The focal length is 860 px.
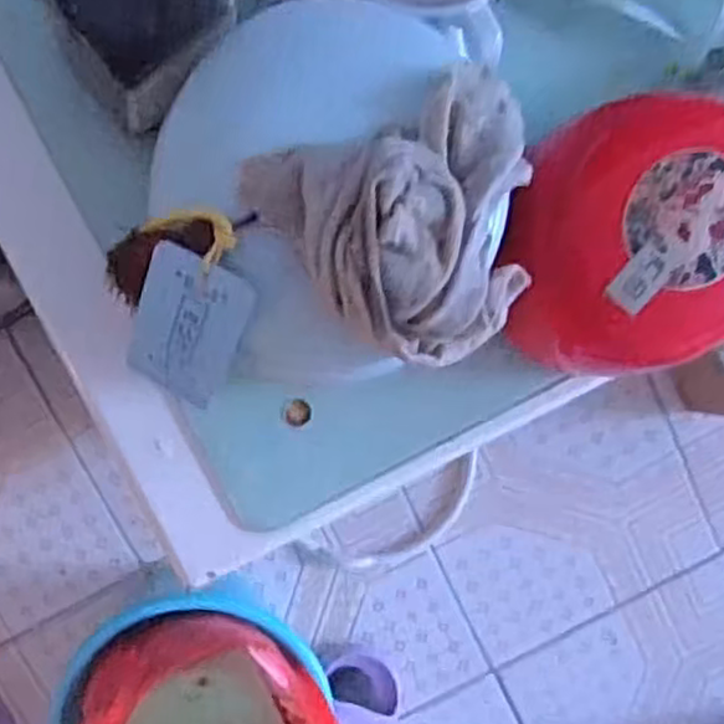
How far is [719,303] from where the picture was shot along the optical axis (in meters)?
0.478

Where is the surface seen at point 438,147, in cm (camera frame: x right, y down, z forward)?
(3.0, -8.7, 40.0)

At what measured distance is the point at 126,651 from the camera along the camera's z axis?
2.090ft

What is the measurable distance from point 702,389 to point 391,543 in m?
0.374

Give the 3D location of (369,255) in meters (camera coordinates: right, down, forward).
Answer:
(0.001, -0.040, 0.369)

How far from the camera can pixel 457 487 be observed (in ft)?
3.136

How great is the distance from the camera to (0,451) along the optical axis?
2.857ft

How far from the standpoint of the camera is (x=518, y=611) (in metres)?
0.971

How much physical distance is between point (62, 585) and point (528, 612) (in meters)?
0.525

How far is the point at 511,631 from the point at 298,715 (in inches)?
17.22

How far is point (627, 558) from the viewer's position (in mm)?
992

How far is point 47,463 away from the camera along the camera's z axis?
886mm

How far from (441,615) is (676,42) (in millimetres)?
622

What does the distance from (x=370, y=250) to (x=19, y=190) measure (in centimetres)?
23.0

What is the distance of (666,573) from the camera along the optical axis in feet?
3.293

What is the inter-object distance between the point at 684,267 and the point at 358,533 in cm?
56.7

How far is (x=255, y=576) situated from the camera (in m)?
0.927

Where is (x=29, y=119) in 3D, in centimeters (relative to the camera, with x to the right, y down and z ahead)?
(-18.3, -12.8, 48.5)
